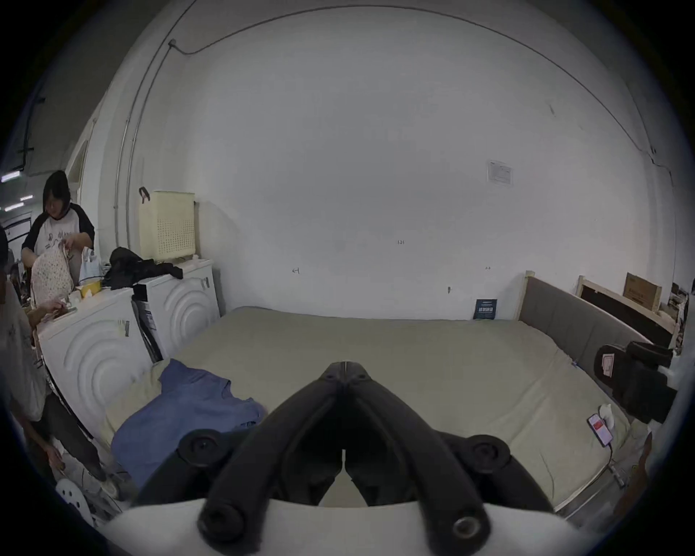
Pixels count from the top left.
- the surface at (358,192) observed depth: 44.2 inches
- the surface at (306,201) depth: 45.9 inches
- the surface at (403,326) observed depth: 44.4 inches
- straight-line distance the surface at (306,201) to the surface at (403,326): 36.8 inches
- true distance the surface at (451,135) to the surface at (231,338): 67.6 inches
- depth order the surface at (231,338) vs the surface at (452,219) - farther: the surface at (452,219)
- depth reading for the surface at (484,244): 43.4 inches
- the surface at (358,192) to the surface at (484,244) straight line: 33.7 inches
